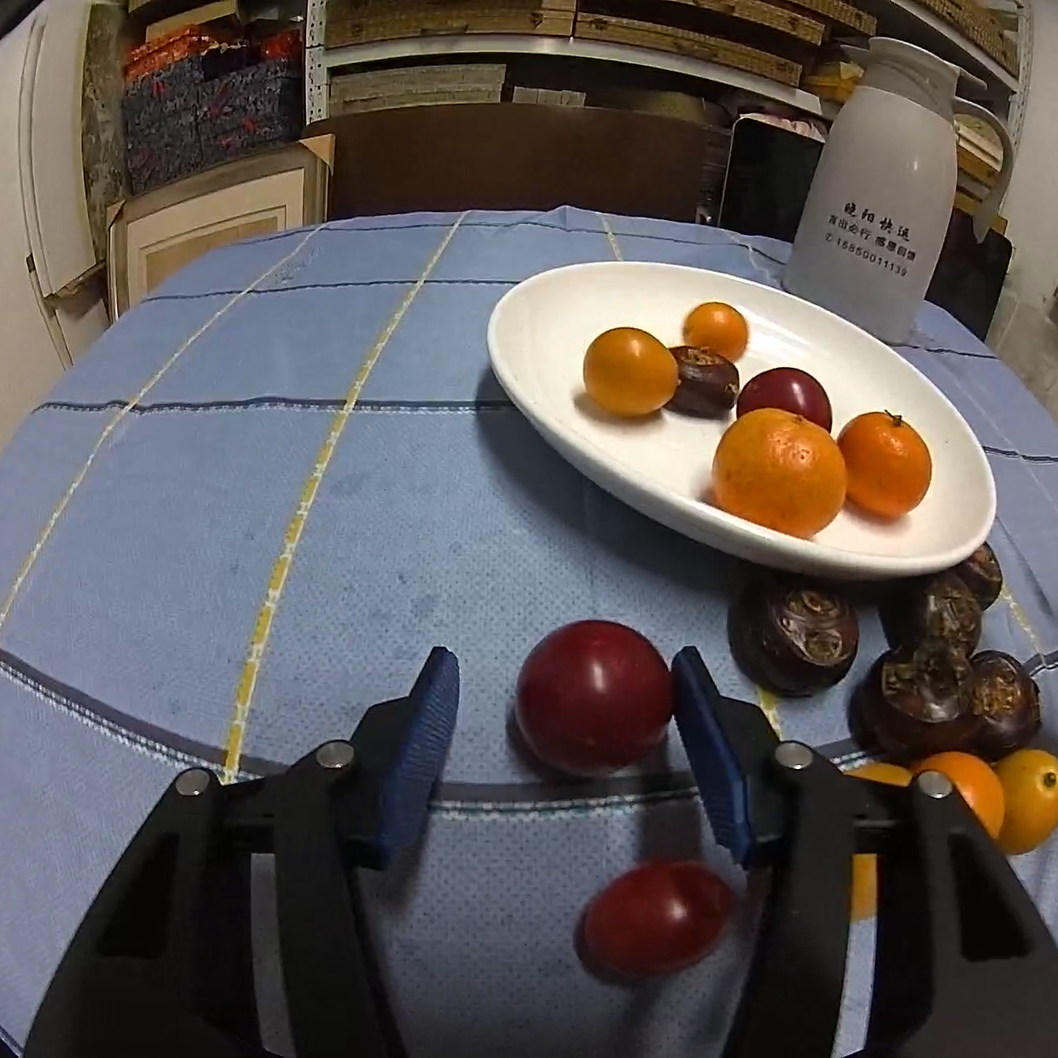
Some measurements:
Approaching the small orange fruit at (888, 461) to sweep it apart from the red fruit at (594, 699): come at it from the left or right, in camera terms?
left
The white plate at (875, 376) never gets reached by a sideways scan starting at the image centre if the scan goes which way, right or left?
left
Suppose this picture is shown in an ordinary, unmirrored preview. Does the small orange fruit at (888, 461) appear on the right or left side of the red fruit at (594, 699)?
right
Moving the small orange fruit at (888, 461) and the red fruit at (594, 699) only sideways so that one eclipses the other as seen from the camera, which gets eclipsed, the red fruit at (594, 699) or the small orange fruit at (888, 461)?
the small orange fruit
